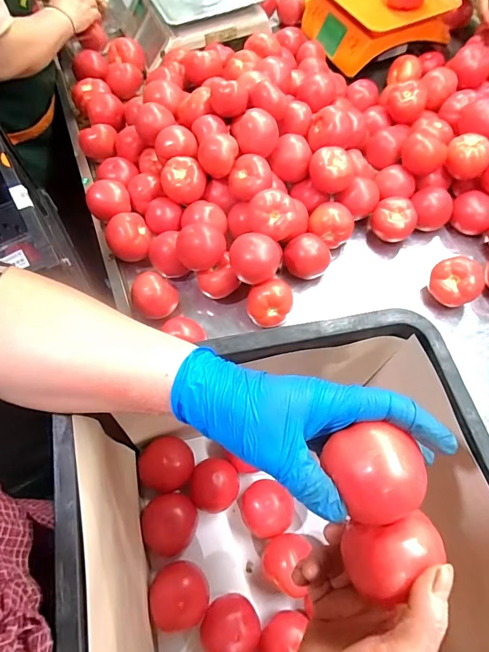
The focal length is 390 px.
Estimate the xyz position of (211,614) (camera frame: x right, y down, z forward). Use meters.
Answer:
(-0.035, 0.309, 0.432)

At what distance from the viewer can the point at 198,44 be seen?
852mm

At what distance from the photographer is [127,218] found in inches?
25.76

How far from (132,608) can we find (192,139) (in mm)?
643

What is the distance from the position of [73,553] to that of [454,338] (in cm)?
59.1

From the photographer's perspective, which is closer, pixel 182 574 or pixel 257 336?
pixel 257 336

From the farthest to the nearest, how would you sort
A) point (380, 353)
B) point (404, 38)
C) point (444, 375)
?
1. point (404, 38)
2. point (380, 353)
3. point (444, 375)

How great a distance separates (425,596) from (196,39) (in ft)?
3.336

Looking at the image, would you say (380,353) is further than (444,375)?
Yes

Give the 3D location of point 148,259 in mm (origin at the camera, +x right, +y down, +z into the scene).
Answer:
(-163, -116, 678)

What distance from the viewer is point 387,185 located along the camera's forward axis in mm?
696

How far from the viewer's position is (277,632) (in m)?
0.434

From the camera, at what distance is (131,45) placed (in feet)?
2.860

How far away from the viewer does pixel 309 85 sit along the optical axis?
2.446 ft

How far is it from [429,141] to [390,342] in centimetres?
44.9

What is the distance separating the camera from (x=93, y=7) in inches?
32.57

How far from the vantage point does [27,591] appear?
25.2cm

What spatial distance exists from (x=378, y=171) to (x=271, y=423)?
2.081 feet

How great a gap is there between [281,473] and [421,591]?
10.0 cm

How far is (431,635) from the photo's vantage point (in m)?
0.214

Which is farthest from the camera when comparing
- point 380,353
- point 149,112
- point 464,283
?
point 149,112

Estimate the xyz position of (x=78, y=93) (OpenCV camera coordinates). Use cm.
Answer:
(-33.5, -47.4, 79.7)

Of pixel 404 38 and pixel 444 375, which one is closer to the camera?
pixel 444 375
